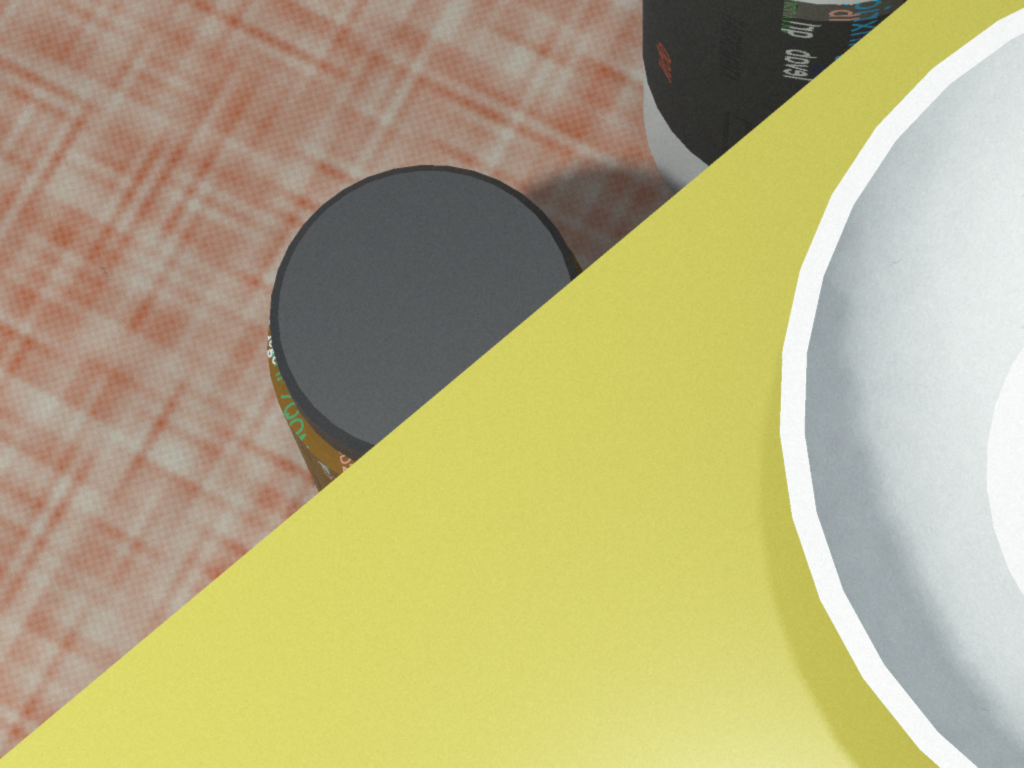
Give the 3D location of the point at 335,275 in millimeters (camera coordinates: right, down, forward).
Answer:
(-35, -22, 586)

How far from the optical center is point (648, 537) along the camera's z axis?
39.7 centimetres

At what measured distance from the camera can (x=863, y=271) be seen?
1.239ft

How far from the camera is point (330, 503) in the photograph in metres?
0.40

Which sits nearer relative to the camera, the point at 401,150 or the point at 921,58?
the point at 921,58

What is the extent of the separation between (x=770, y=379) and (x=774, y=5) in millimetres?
190

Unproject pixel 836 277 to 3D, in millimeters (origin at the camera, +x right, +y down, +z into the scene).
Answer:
(41, -14, 372)

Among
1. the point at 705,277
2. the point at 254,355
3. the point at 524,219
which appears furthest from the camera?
the point at 254,355

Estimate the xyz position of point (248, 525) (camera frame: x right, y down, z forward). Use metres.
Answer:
(-0.063, 0.034, 0.703)

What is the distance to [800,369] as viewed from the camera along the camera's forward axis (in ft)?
1.20

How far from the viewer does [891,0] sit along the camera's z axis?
1.881ft

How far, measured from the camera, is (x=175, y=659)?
396mm

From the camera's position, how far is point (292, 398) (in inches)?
23.23

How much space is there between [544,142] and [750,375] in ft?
1.08

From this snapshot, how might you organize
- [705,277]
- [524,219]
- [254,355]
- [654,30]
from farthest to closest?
[254,355], [654,30], [524,219], [705,277]

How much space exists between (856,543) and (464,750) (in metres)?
0.06

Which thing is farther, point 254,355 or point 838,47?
point 254,355

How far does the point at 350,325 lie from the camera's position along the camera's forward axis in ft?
1.91

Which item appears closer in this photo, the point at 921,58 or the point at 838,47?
the point at 921,58

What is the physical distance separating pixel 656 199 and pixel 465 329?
150 millimetres

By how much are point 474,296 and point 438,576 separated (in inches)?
7.55

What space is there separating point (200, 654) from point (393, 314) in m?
0.20

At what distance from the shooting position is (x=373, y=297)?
0.58m
